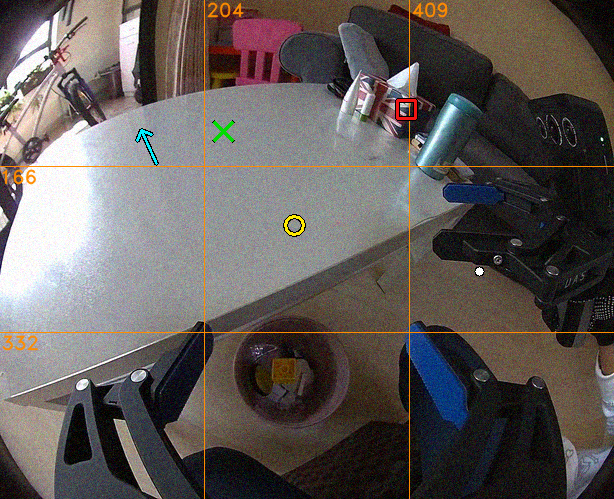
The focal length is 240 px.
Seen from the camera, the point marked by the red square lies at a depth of 37.7 cm.
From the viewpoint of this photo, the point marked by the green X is 32.1 cm away.
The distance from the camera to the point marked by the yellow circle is 24.0 cm.
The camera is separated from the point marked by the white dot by 93.9 cm.
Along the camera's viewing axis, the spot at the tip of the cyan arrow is 29.9 cm out.
